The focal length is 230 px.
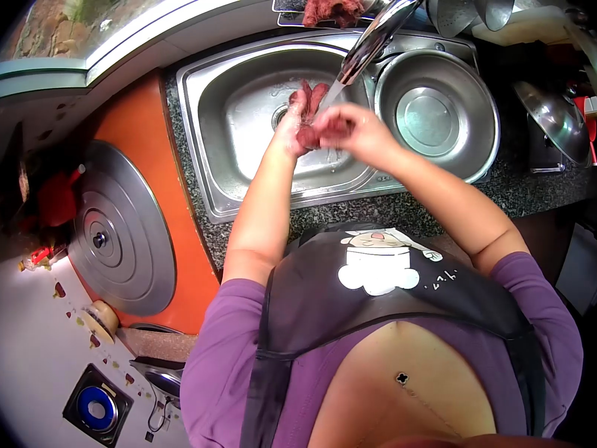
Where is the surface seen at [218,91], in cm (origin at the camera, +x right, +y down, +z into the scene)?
(-21.5, -35.5, 51.7)

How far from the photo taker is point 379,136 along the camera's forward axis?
0.938 ft

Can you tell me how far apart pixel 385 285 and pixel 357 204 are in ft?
1.15

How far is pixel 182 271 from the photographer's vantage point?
623 millimetres

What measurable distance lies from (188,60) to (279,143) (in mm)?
359

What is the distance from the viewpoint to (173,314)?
27.52 inches

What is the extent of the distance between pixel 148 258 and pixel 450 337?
75.7 centimetres

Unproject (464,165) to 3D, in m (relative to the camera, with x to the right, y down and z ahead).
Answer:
(0.445, -0.162, 0.488)

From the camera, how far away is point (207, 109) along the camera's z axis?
1.708 ft

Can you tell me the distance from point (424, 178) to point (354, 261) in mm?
155

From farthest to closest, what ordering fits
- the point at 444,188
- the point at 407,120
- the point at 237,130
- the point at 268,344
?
1. the point at 237,130
2. the point at 407,120
3. the point at 444,188
4. the point at 268,344

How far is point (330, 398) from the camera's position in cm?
14.9

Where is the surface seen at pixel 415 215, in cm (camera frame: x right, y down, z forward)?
(30.9, -2.4, 55.2)

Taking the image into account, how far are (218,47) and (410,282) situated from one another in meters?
0.62

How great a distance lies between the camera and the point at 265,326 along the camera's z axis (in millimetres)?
197

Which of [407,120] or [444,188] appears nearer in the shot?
[444,188]

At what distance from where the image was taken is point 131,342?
82.6 centimetres

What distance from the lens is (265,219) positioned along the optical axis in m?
0.37

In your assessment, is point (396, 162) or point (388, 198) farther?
point (388, 198)

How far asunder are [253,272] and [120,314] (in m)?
0.94

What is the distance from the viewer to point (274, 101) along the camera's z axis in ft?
2.12

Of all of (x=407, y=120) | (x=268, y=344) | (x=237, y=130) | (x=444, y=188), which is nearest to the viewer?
(x=268, y=344)
